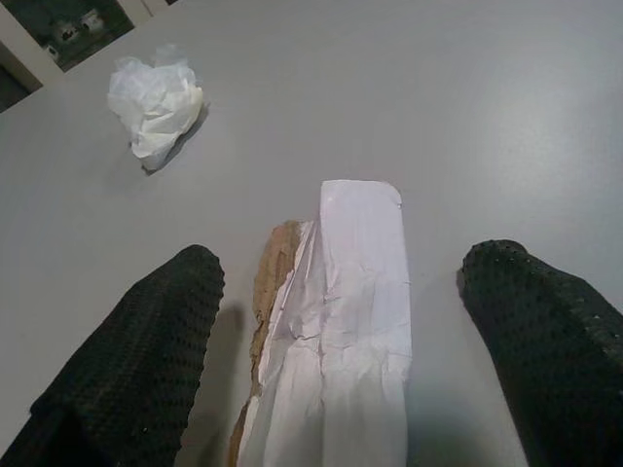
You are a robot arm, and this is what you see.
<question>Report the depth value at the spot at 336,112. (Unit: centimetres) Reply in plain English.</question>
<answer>Seen from the camera, the spot at 336,112 lies at a depth of 18.8 cm.</answer>
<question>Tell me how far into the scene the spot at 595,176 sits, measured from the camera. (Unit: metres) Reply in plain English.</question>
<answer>In this image, the depth of the spot at 595,176 is roughly 0.118 m.</answer>
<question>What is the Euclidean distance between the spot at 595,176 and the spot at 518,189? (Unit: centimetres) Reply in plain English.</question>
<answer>Between the spot at 595,176 and the spot at 518,189, the distance is 2.1 cm.</answer>
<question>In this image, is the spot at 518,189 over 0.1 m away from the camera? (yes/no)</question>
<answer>Yes.</answer>
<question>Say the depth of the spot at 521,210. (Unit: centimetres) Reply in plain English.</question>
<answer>The spot at 521,210 appears at a camera distance of 12.0 cm.</answer>
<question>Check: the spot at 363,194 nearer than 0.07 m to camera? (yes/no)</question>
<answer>No.</answer>
